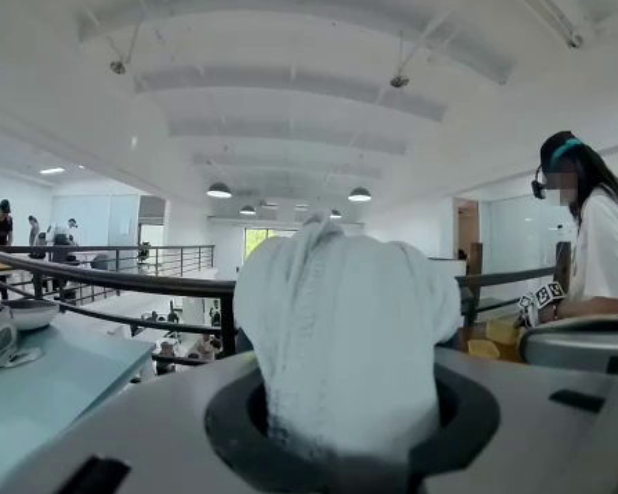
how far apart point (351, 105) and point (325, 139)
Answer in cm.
About 124.6 cm, straight-line.
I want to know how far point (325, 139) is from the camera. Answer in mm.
Estimated at 4622 mm.
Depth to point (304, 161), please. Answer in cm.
The depth is 553.4 cm.
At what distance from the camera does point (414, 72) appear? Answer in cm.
Estimated at 232.0 cm.
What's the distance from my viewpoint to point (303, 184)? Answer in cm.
I'd estimate 697.0 cm.
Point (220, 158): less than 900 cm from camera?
yes
